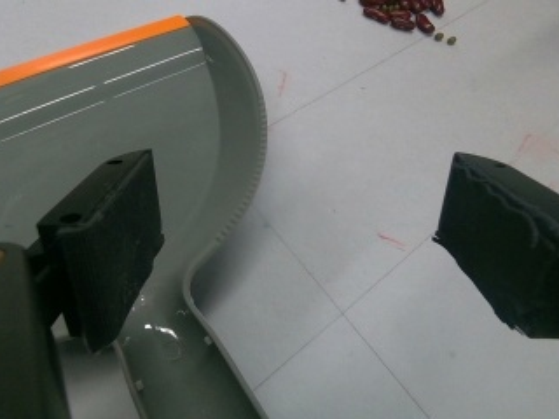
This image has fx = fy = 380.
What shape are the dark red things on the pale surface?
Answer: Small rounded ovals
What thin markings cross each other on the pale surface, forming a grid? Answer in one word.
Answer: Lines
Depth comparison between pixel [297, 306] and pixel [23, 67]: which is farther?
Answer: pixel [23, 67]
Give me the direct distance from the dustpan at pixel [56, 131] to pixel [282, 79]. Round it.
Answer: 0.12 meters
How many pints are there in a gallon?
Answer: Eight pints
Is the dustpan at pixel [56, 131] set back farther from the camera than pixel [282, 79]? Return a boolean.
Answer: false
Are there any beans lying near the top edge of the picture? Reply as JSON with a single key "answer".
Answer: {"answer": "yes"}
What's the distance from my viewpoint to pixel [322, 147]? Round it.
Answer: 0.19 meters
